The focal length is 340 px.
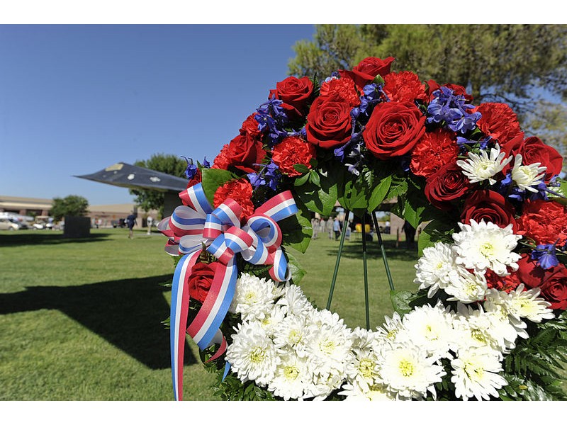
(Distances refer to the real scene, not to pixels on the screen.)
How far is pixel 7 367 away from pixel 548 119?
51.7ft

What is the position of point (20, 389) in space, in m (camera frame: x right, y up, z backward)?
(-2.56, -1.73, -3.30)

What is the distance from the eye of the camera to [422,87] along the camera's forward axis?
5.47ft

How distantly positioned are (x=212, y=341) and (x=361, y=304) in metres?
5.10

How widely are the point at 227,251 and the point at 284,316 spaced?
16.2 inches

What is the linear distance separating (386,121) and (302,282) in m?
6.87

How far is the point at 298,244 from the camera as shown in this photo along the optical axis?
1.70 metres

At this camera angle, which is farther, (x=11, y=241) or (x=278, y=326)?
(x=11, y=241)

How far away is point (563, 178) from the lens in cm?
156

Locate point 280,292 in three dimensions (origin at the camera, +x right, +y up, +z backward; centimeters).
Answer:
(-1, -38, -159)

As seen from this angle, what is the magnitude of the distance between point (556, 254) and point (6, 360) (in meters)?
5.28

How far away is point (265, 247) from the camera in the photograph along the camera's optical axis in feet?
5.19

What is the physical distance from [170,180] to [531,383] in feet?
26.3

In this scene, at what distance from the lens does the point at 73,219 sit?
23484 millimetres

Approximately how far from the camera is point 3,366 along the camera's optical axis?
3.80 m

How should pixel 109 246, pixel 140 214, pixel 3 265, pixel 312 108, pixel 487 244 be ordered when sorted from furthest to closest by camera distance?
pixel 140 214 → pixel 109 246 → pixel 3 265 → pixel 312 108 → pixel 487 244

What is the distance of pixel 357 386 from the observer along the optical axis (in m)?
1.38

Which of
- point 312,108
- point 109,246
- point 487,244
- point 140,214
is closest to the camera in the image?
point 487,244

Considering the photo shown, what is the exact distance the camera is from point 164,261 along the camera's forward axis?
12.4 metres

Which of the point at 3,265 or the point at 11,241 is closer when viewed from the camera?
the point at 3,265

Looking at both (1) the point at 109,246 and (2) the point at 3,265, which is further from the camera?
(1) the point at 109,246

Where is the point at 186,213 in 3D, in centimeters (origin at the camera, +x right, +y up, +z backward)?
(-47, -1, -166)

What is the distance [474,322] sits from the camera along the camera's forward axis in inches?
51.1
